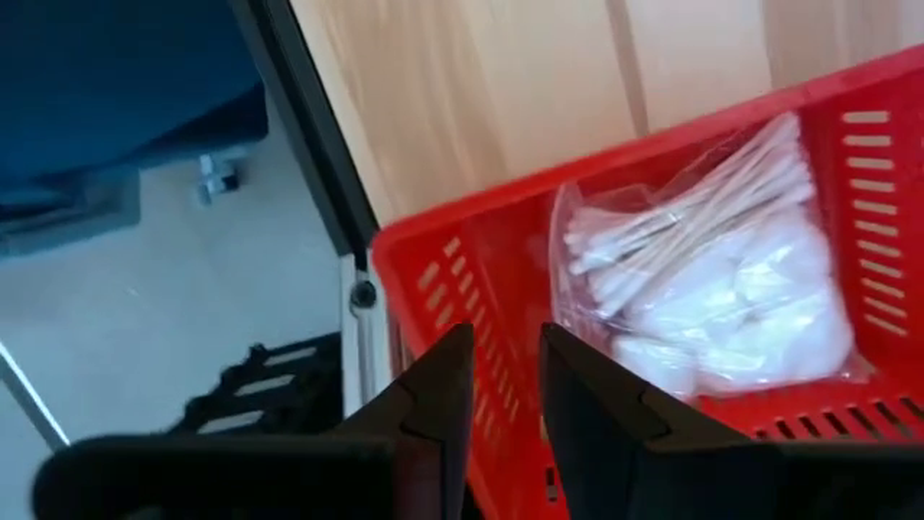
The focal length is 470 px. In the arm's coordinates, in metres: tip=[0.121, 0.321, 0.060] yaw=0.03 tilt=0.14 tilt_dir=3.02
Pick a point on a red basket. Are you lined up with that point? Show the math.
Red basket: at (477, 289)
Going straight down, the gripper lands at: (517, 253)
Offset right in the image ≈ -0.013 m
Offset up in the image ≈ -0.011 m
Image right, in the arm's axes = (cos(yaw), sin(yaw)) = (cos(0.03), sin(0.03)) = (1.000, 0.030)
Image up, in the arm's axes = (-sin(yaw), cos(yaw)) = (-0.030, 1.000)
Move = offset right * image right + offset up * image up = -0.013 * (1.000, 0.030) + (-0.011) * (-0.030, 1.000) = (-0.013, -0.011) m
Goal = tip + move = (0.121, 0.321) + (-0.013, -0.011) = (0.108, 0.310) m
Distance to move = sqrt((-0.013)^2 + (-0.011)^2) = 0.017 m
Lined up (within 0.02 m)? 0.017 < 0.02, so yes
